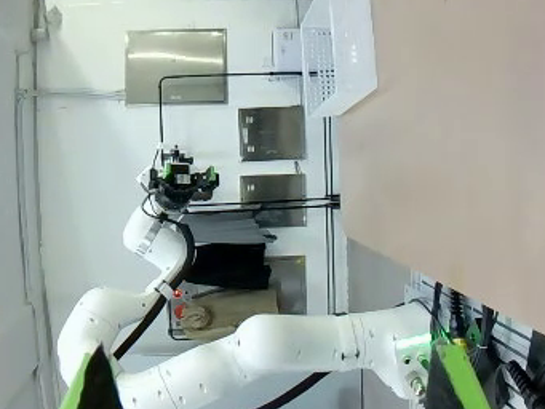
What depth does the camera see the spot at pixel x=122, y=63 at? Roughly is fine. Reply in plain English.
Depth: 162 in.
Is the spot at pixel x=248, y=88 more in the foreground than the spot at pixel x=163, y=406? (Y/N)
N
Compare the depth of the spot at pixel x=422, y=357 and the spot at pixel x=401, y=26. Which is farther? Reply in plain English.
The spot at pixel x=422, y=357, I'd say.
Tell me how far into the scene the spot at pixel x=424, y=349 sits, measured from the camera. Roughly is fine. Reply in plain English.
Roughly 40 in from the viewpoint.
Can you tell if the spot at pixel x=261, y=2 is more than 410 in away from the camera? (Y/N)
N
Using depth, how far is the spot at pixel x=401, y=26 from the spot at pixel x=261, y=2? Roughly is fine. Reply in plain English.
They're about 145 in apart.
